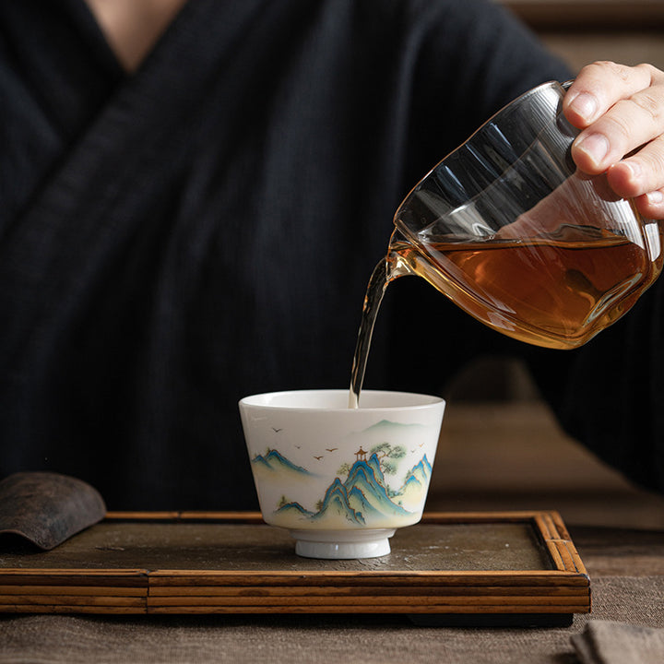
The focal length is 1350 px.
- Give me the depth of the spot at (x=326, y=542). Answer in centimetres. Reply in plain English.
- The distance between the lens and the spot at (x=326, y=542) is 51.2 cm.
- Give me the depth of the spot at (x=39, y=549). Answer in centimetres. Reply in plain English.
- The distance between the lens and the spot at (x=39, y=549) is 51.9 cm.
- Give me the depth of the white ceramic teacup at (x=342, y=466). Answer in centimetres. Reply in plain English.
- The distance between the lens and the white ceramic teacup at (x=342, y=466) is 50.1 cm.
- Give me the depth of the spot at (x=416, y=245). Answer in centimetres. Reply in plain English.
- The distance between the lens and the spot at (x=416, y=245) is 50.2 cm.
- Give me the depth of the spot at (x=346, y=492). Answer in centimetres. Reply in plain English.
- The distance between the lens and the spot at (x=346, y=492) is 50.2 cm.
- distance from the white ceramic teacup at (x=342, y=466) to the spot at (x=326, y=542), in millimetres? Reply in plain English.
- The real-world distance between the white ceramic teacup at (x=342, y=466) and the spot at (x=326, y=542) is approximately 33 mm.
